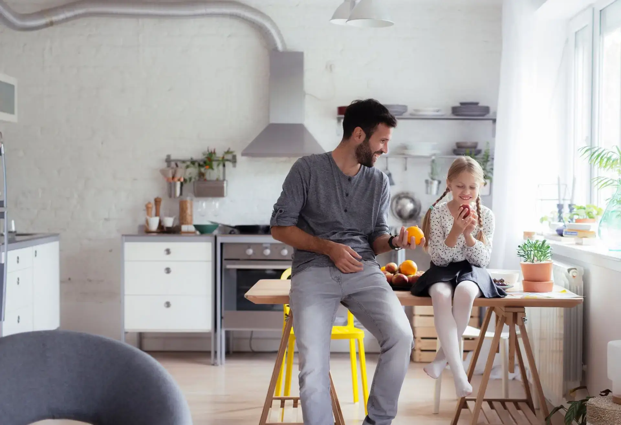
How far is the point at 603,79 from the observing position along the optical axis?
392cm

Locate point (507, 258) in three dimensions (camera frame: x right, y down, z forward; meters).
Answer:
(1.24, 0.29, 4.09)

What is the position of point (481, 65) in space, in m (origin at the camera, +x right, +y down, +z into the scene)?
(1.36, -1.18, 5.16)

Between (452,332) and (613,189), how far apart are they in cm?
163

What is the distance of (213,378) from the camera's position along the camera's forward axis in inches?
168

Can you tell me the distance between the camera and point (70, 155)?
5176 mm

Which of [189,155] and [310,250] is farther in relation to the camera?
[189,155]

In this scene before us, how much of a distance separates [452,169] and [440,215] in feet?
0.73

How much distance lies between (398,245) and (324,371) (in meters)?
0.60

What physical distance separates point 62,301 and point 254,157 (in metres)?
1.97

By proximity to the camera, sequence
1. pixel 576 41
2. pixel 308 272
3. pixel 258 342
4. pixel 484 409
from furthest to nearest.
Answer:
pixel 258 342, pixel 576 41, pixel 484 409, pixel 308 272

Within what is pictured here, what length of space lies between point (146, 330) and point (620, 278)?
3.17 metres

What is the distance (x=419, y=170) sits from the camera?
5211 millimetres

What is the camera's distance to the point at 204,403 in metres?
3.68

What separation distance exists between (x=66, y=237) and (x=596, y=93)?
4.02 metres

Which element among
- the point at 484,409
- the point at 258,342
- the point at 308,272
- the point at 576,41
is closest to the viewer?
the point at 308,272

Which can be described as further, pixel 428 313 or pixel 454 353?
pixel 428 313

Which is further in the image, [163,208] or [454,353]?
[163,208]

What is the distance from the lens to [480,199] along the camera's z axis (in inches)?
119

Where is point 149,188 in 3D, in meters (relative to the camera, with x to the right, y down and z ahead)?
(-1.29, -0.20, 5.18)

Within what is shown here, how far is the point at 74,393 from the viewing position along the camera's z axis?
4.13ft

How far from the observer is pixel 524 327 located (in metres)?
2.91

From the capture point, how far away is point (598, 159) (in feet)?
10.6
